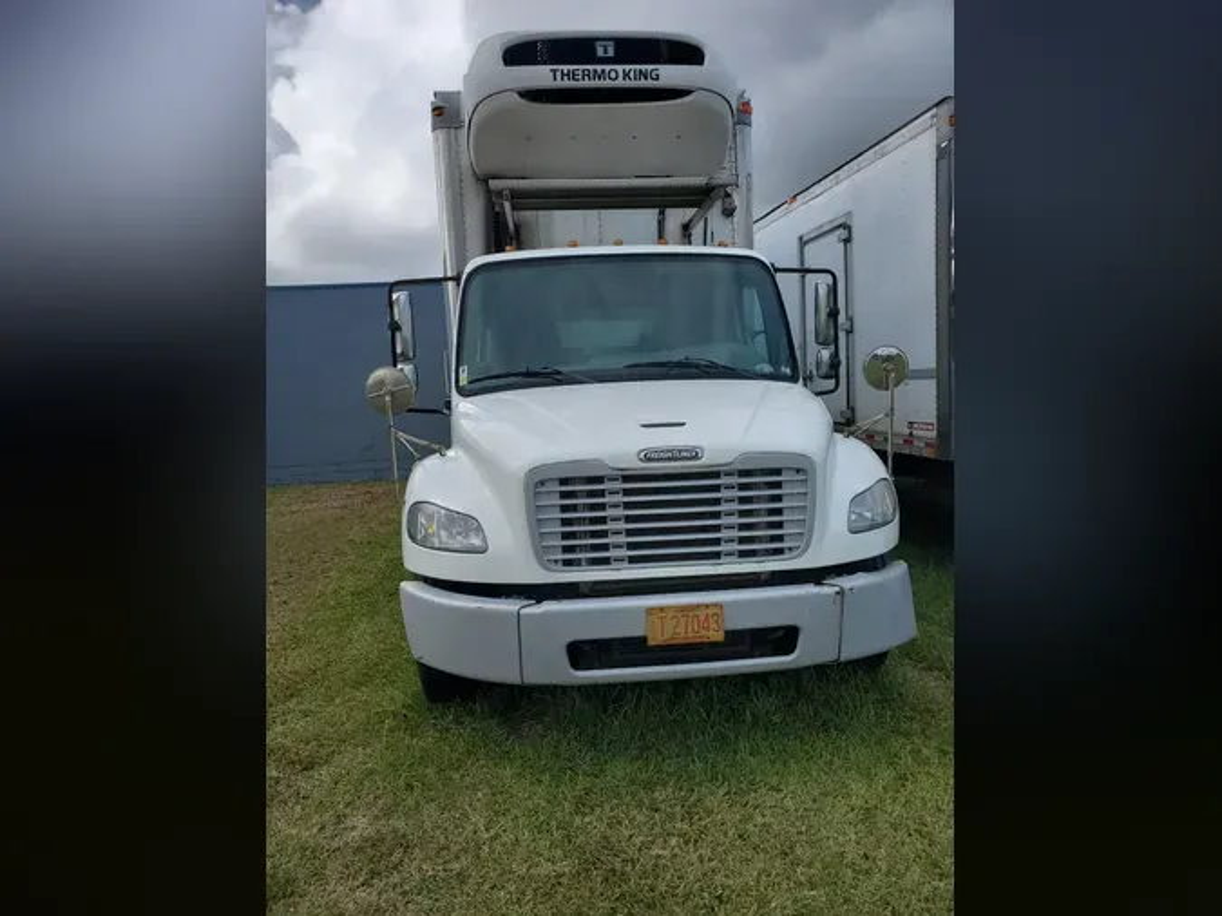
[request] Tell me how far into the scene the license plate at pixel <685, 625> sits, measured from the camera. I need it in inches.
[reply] 138.2 in
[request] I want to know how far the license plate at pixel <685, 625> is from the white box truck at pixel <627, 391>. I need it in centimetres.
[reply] 125.8 cm
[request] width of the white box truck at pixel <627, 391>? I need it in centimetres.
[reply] 216.8 cm
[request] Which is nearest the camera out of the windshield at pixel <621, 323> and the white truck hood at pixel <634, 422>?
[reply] The white truck hood
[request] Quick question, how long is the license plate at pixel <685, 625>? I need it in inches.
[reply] 12.6 in
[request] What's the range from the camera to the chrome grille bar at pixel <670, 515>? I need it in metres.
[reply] 3.694 m
